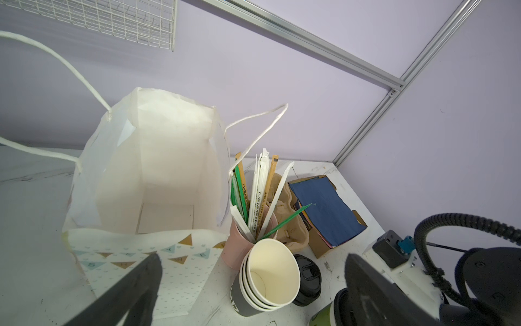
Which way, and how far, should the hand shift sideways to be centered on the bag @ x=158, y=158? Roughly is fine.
7 inches left

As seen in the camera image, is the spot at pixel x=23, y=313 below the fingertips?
Yes

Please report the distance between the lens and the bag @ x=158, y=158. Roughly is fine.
Roughly 13 inches

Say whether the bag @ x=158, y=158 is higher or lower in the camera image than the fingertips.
Higher

